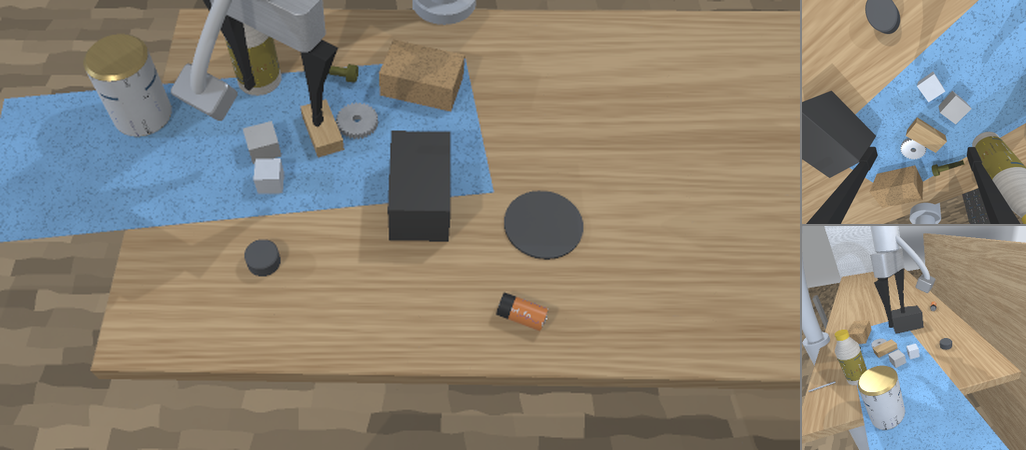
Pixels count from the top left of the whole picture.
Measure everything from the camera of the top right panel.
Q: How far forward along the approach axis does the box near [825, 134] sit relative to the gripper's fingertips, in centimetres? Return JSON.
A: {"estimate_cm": 4.4}
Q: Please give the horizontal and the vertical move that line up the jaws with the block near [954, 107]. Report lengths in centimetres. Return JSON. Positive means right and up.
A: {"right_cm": 4.5, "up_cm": 0.7}
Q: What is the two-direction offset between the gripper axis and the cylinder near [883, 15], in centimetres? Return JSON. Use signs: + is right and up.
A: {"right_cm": -5.0, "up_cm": 12.5}
